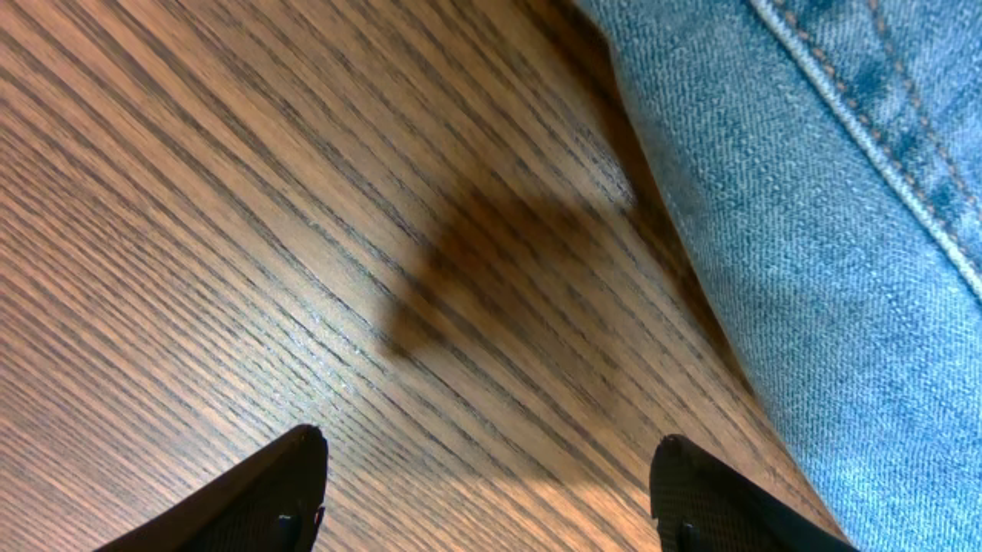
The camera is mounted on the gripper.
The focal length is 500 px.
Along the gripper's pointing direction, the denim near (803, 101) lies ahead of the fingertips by 0.02 m.
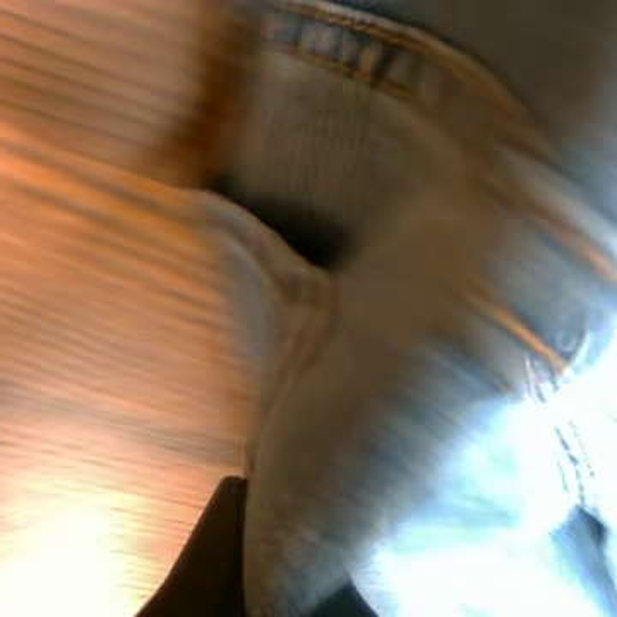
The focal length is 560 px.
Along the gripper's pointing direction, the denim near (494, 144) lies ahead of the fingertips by 0.13 m.
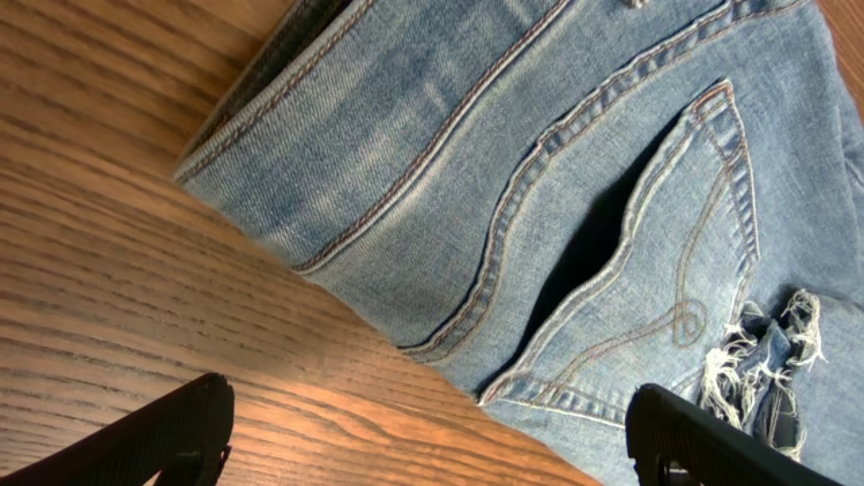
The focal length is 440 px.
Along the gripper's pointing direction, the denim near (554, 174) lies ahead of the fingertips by 0.07 m.
